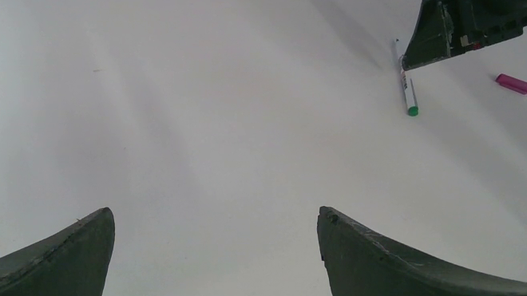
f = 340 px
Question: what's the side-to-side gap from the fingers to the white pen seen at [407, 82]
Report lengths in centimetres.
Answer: 23.2 cm to the right to line up with the white pen seen at [407, 82].

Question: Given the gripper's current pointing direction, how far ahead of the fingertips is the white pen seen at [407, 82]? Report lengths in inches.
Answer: 10.7 in or so.

